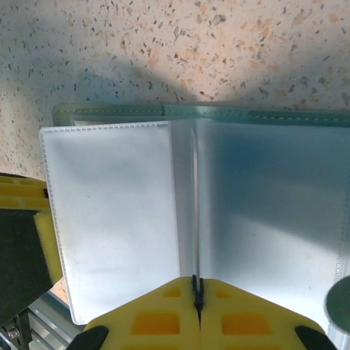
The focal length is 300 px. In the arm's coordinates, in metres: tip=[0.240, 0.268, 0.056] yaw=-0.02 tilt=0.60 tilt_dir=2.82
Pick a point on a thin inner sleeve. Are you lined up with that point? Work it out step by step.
Thin inner sleeve: pixel (229, 219)
Where the gripper would land if it went straight down: (253, 242)
Error right in the picture ≈ -0.012 m
Error up in the picture ≈ 0.008 m
Picture right, in the arm's axes = (cos(yaw), sin(yaw)) = (cos(-0.02), sin(-0.02)) = (1.000, -0.020)
Picture up, in the arm's axes = (-sin(yaw), cos(yaw)) = (0.020, 1.000)
Move = error right * picture right + error up * picture up = -0.012 * (1.000, -0.020) + 0.008 * (0.020, 1.000) = (-0.012, 0.008) m
New position = tip + move = (0.240, 0.268) + (-0.012, 0.008) = (0.228, 0.276) m
Distance to move = sqrt((-0.012)^2 + 0.008^2) = 0.014 m
Lined up (within 0.02 m)? 0.014 < 0.02, so yes
